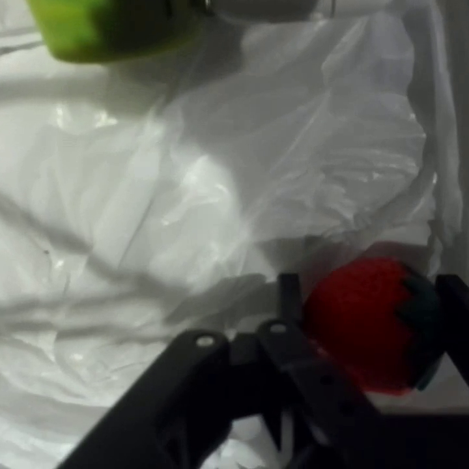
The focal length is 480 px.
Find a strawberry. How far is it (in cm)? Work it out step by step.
Position in the image: (362, 326)
Opposite edges: (332, 272), (433, 372)
Apparent span = √((433 − 332)² + (372 − 272)²) = 142 px
Physical span ≈ 4.3 cm
Distance = focal length × physical span / apparent span = 480 × 4.3 / 142 = 14.5 cm
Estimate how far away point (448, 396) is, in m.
0.17
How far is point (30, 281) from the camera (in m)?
0.16
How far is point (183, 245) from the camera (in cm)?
16.0
